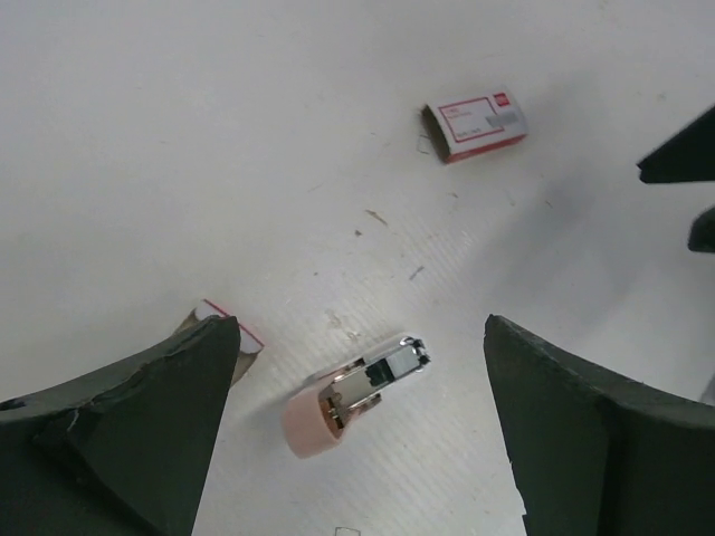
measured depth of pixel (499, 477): 24.2 centimeters.
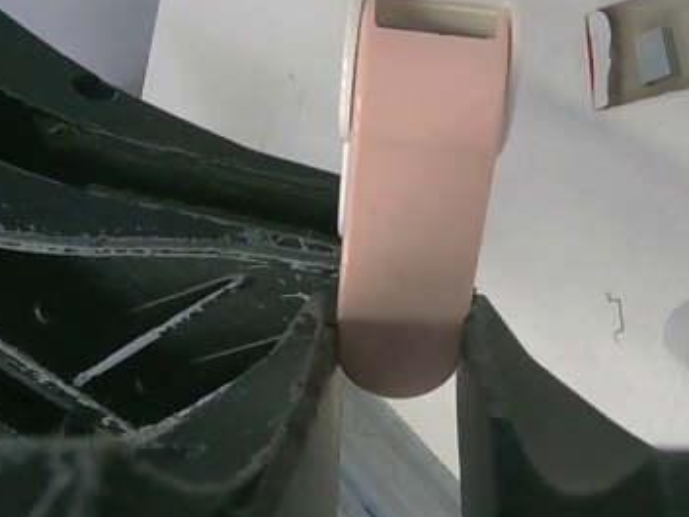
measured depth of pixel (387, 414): 41.1 centimeters.
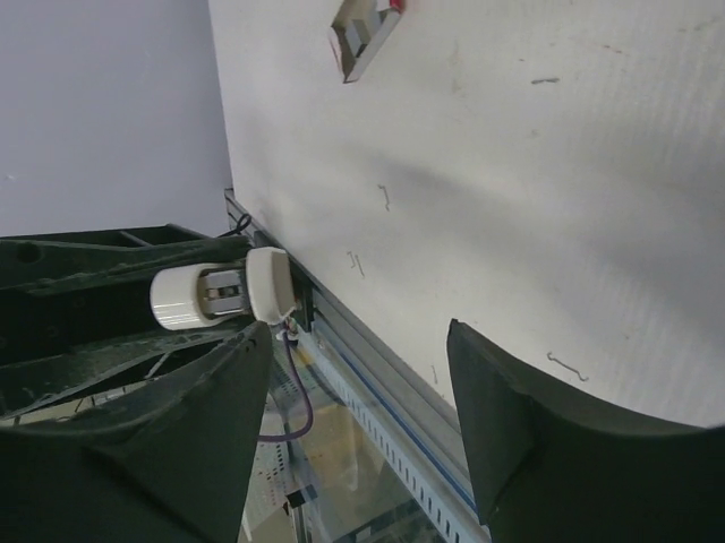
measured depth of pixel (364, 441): 44.9 centimeters.
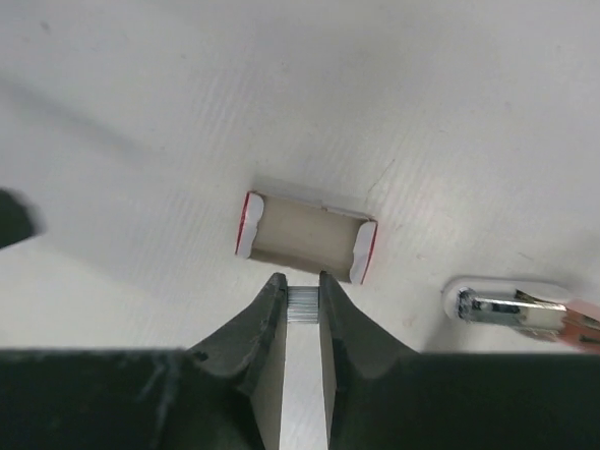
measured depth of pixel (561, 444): 2.9 centimeters.
